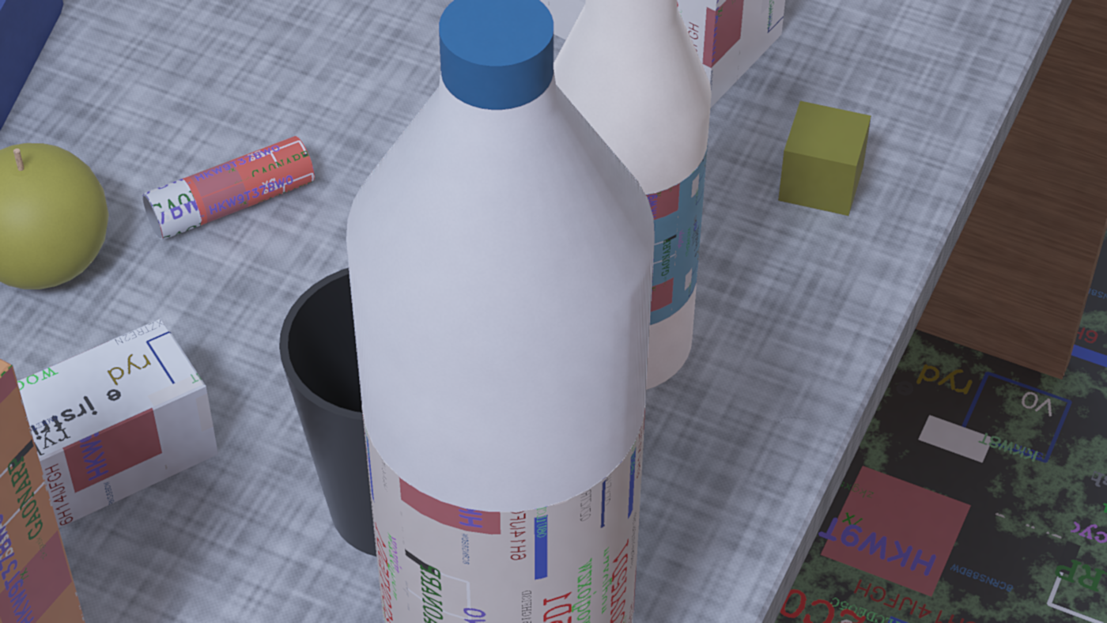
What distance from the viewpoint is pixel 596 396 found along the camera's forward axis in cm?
66.2

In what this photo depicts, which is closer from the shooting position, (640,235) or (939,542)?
(640,235)

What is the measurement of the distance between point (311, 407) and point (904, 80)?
36.5 centimetres

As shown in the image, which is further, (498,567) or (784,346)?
(784,346)

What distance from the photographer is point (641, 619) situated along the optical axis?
847 millimetres

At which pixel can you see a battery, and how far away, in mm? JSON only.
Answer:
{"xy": [228, 187], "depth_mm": 961}

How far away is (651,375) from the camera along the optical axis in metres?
0.911

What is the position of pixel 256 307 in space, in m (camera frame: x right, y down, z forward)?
(-0.121, -0.001, 0.943)

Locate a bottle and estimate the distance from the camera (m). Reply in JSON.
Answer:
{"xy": [502, 341], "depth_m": 0.629}

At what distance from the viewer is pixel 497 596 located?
28.52 inches

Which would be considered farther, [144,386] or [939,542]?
[939,542]

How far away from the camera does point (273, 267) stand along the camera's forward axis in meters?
0.957

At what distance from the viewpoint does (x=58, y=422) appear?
2.786 ft

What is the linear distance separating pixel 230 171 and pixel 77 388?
14.2 centimetres

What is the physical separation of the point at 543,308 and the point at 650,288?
0.050 meters

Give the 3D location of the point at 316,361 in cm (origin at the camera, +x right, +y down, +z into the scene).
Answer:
(-8.6, 1.8, 83.6)

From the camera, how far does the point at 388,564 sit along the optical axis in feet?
2.459

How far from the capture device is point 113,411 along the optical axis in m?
0.853

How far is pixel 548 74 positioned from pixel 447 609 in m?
0.209
